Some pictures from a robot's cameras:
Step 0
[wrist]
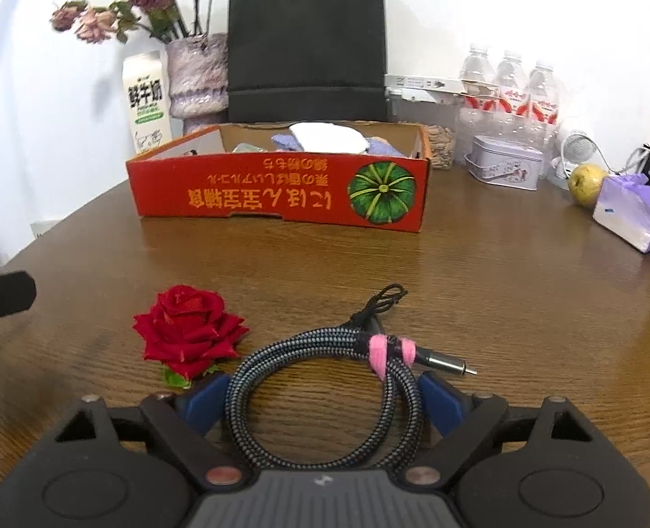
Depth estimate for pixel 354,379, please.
162 mm
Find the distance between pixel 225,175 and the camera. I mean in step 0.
314 mm
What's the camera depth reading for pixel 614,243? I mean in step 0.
310 mm
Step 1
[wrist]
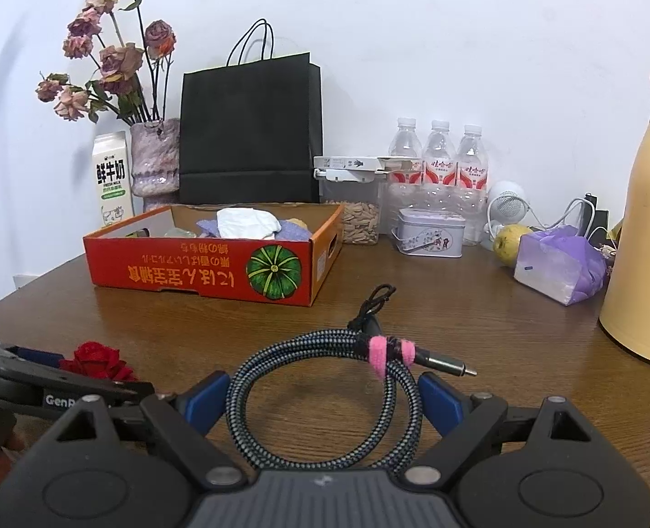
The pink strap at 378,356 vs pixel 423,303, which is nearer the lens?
The pink strap at 378,356
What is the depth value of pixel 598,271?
364 mm
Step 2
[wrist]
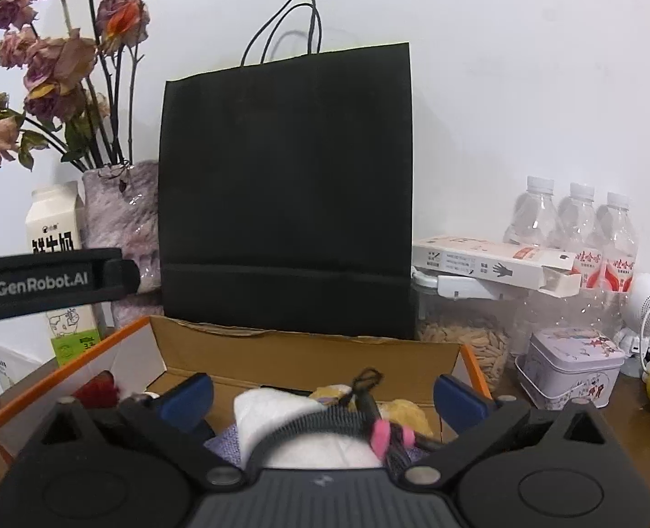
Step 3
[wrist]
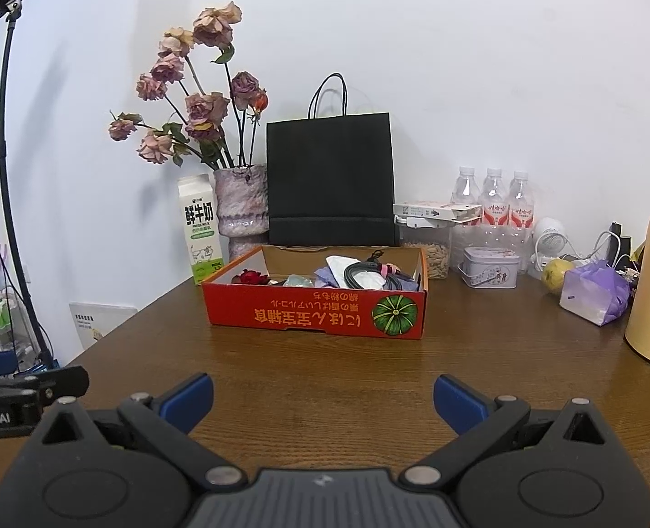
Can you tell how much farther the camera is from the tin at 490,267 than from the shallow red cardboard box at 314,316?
126 mm
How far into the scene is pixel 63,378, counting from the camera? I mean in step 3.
143 mm
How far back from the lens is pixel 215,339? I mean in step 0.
167 mm
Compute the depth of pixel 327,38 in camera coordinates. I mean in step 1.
558 mm
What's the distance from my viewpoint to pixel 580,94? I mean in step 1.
487 mm
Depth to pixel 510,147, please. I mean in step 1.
564 mm
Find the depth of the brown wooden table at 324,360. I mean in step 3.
405 mm
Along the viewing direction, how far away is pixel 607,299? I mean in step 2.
303 mm
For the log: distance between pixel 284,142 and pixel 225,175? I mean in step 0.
75 mm
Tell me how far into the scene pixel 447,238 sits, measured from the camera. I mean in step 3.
631 mm
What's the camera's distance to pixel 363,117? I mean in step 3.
586 mm
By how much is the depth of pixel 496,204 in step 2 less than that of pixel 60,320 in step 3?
787 mm
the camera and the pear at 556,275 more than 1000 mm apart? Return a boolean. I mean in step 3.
False
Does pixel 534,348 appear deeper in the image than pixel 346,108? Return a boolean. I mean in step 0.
False
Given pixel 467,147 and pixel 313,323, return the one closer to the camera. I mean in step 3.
Pixel 313,323
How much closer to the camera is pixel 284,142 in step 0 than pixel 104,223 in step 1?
224 mm
